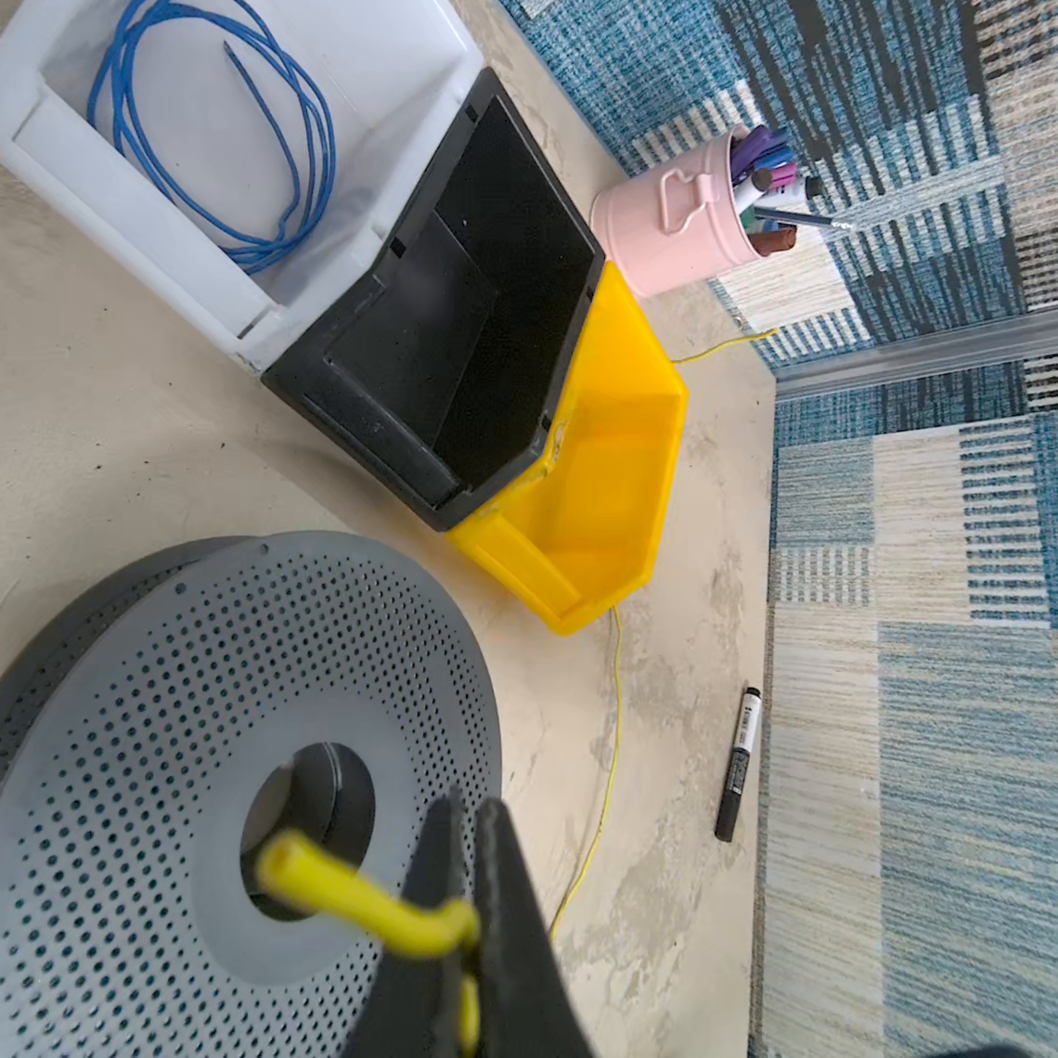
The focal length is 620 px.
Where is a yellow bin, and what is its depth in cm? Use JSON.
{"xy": [568, 534], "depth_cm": 43.9}
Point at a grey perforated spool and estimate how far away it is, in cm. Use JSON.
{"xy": [302, 642], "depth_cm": 22.5}
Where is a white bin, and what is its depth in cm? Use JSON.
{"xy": [352, 4], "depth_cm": 29.3}
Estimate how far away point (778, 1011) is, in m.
0.64
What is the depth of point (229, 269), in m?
0.24
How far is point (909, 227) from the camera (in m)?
0.61
